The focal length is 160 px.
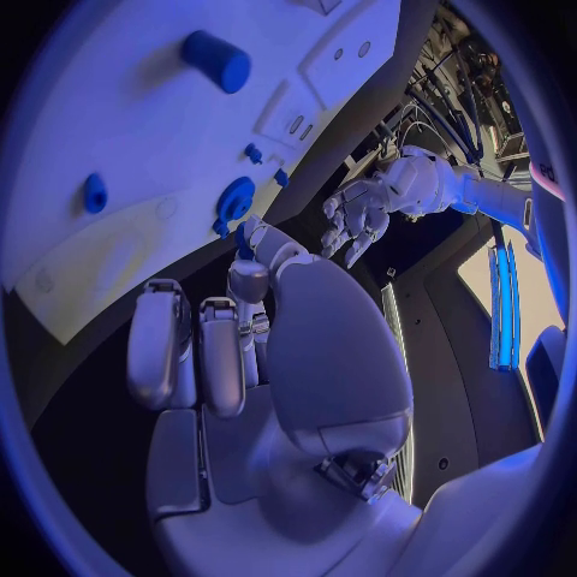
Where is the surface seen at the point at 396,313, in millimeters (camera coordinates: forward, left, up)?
(2077, -1676, -294)

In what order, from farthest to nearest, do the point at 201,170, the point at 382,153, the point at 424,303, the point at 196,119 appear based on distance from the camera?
the point at 424,303, the point at 382,153, the point at 201,170, the point at 196,119

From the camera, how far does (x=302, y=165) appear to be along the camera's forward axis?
30.3 centimetres

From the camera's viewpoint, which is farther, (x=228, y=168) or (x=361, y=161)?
(x=361, y=161)

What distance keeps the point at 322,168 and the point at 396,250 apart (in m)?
2.641

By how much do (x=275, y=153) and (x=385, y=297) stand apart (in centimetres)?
281.4

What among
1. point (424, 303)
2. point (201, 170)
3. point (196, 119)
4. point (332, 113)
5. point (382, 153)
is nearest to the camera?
point (196, 119)

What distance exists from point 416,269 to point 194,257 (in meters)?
3.166

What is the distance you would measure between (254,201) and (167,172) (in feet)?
0.640

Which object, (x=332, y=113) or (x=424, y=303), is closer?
(x=332, y=113)

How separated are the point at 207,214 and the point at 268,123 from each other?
0.115 m

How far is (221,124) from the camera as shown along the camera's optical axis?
0.329ft

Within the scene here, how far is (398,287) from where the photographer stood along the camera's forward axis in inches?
92.85

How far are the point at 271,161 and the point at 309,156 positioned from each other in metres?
0.136

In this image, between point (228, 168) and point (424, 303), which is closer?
point (228, 168)

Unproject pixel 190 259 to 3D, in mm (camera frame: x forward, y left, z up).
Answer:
(251, 161, 41)

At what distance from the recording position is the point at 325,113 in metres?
0.183

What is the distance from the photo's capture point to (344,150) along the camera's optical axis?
0.435 m

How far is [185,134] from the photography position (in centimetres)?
7.5

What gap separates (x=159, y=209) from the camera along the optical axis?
113 mm

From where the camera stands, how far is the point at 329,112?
0.618 ft

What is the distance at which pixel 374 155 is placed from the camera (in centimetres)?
116.3

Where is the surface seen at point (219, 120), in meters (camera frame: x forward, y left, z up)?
(0.096, 0.051, 0.106)
